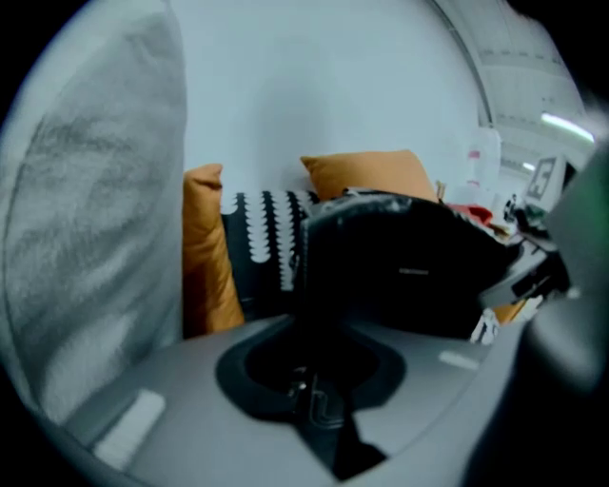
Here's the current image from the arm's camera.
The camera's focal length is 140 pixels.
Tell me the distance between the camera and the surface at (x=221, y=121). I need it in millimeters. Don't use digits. two hundred forty-seven millimetres
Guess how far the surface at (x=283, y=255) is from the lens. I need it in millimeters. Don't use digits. three hundred sixty-four millimetres
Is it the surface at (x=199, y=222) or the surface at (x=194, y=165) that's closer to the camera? the surface at (x=199, y=222)
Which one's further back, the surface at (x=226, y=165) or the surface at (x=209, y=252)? the surface at (x=226, y=165)
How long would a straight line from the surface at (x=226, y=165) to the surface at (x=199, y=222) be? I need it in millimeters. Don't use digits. one hundred ninety-six millimetres
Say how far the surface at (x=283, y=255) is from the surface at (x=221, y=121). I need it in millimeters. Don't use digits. three hundred sixty-seven millimetres
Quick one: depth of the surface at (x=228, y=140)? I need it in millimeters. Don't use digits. two hundred seventy-four millimetres
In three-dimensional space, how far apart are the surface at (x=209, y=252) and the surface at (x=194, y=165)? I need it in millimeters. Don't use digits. two hundred thirty millimetres
